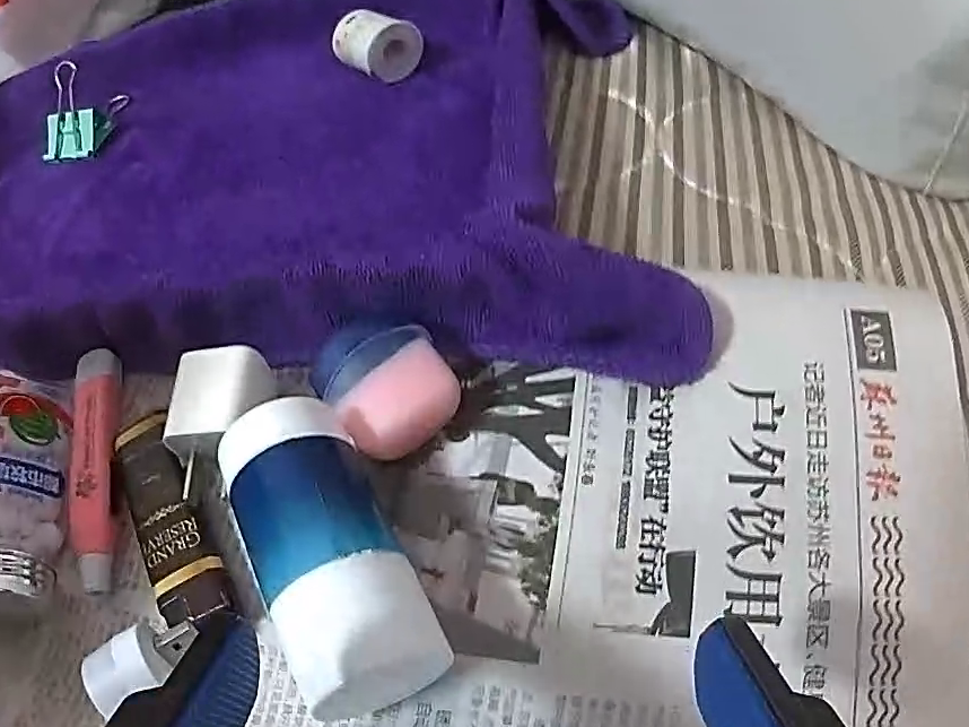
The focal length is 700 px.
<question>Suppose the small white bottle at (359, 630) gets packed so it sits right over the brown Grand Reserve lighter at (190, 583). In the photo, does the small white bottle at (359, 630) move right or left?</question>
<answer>Left</answer>
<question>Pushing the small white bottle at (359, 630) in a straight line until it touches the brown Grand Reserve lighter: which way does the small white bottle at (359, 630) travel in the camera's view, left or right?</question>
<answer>Left</answer>
